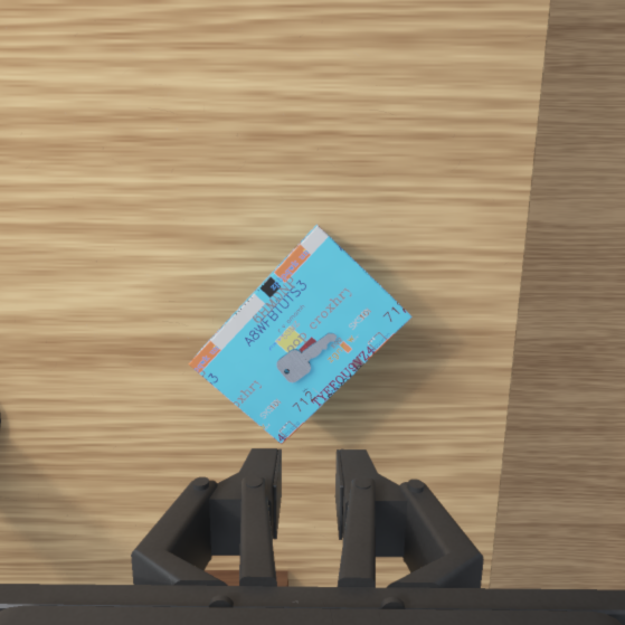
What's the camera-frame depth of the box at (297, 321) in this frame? Maybe 30.7 centimeters.
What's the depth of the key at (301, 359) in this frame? Maybe 30.8 centimeters.
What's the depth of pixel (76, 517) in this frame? Maybe 42.9 centimeters.
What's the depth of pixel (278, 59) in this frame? Maybe 34.5 centimeters.
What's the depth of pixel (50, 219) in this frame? Maybe 37.1 centimeters.
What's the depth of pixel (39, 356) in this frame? Maybe 39.6 centimeters.
